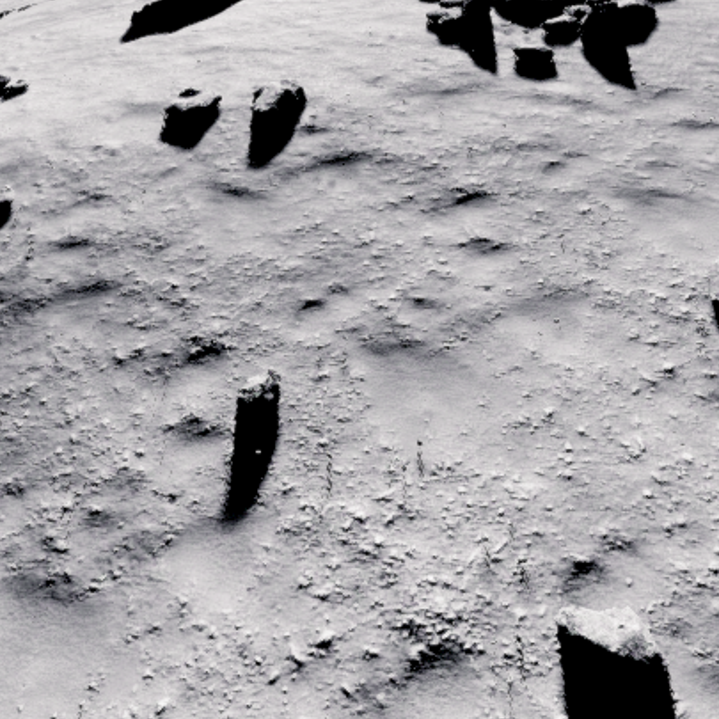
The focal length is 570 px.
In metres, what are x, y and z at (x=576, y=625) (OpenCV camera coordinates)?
(1.59, 1.96, 4.21)

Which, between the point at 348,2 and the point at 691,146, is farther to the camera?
the point at 348,2

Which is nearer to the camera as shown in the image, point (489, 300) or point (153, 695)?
point (153, 695)

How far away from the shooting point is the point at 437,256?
7.23m

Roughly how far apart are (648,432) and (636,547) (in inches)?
45.7

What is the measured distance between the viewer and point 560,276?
22.4ft

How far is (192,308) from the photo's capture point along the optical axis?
720cm

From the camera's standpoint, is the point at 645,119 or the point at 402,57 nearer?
the point at 645,119

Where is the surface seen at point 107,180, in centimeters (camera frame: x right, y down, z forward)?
(-414, -294, 925)

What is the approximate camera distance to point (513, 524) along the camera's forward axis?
4973mm

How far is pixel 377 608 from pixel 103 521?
9.34 ft

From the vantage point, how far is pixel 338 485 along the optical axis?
546cm

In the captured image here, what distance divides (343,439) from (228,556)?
1550mm

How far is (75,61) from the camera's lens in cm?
1334

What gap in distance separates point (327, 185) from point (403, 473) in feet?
15.9

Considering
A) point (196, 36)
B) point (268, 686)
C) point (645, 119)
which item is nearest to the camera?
point (268, 686)

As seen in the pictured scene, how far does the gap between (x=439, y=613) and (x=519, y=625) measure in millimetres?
617

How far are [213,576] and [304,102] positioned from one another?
8.29 metres

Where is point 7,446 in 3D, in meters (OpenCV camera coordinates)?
(-3.92, 0.97, 6.27)

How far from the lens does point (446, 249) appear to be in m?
7.31

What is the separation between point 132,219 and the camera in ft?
27.8

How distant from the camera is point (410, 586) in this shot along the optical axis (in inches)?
187

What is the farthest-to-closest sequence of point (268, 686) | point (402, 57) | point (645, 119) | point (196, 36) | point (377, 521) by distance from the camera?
point (196, 36) > point (402, 57) > point (645, 119) > point (377, 521) > point (268, 686)
